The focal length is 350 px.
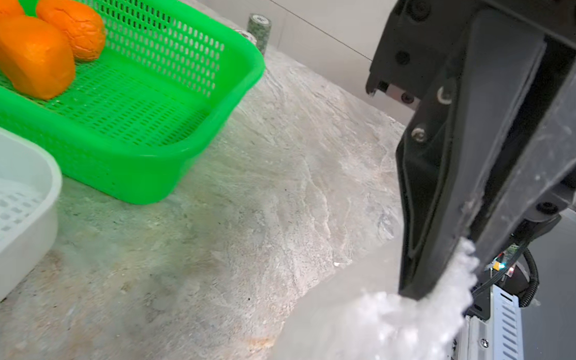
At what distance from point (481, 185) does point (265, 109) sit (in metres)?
0.478

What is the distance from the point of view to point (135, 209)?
354 millimetres

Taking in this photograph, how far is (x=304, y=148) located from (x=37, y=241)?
0.332 m

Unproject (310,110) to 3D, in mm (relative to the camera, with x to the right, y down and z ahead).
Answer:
(40, -104, 592)

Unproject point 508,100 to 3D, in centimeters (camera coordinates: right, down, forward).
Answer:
(6.0, -2.0, 9.3)

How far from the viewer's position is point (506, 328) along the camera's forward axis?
0.380 m

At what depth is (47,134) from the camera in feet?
0.982

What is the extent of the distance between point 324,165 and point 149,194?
0.244 m

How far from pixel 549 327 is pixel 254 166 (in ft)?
1.397

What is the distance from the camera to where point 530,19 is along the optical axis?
9.8cm

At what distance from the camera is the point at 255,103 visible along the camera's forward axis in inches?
21.77

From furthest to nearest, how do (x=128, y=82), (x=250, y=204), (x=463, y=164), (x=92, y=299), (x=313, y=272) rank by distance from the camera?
1. (x=128, y=82)
2. (x=250, y=204)
3. (x=313, y=272)
4. (x=92, y=299)
5. (x=463, y=164)

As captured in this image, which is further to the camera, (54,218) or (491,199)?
(54,218)

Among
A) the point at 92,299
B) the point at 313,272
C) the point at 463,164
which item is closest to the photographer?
the point at 463,164

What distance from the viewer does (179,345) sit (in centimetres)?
27.6

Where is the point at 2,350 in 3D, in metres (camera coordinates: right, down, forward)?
(-0.195, 0.110, 0.243)

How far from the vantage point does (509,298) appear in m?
0.418

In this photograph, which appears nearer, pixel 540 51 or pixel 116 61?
pixel 540 51

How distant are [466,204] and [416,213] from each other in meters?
0.016

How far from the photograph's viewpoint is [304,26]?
0.747 meters

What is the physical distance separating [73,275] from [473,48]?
12.49 inches

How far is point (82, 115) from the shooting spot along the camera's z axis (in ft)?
1.362

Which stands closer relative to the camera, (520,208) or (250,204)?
(520,208)
